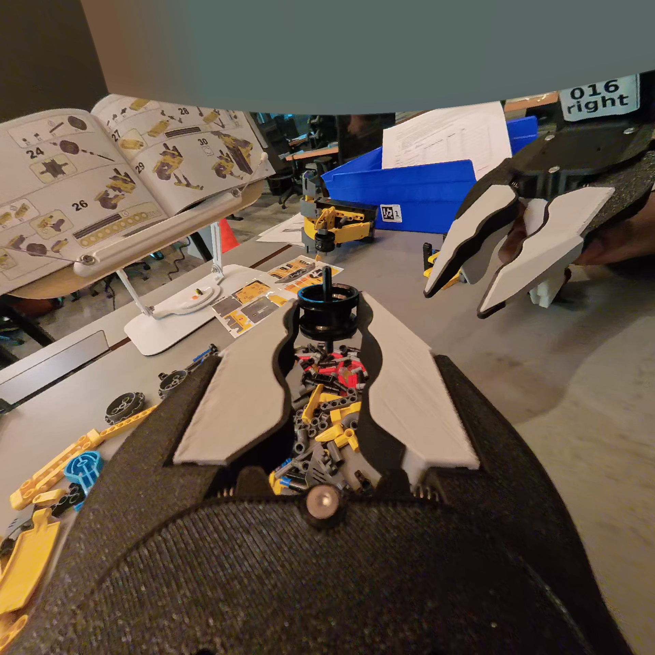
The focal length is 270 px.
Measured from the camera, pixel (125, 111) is 30.1 cm away.
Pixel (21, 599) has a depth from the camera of 17.3 cm.
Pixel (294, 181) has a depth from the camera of 406.0 cm.
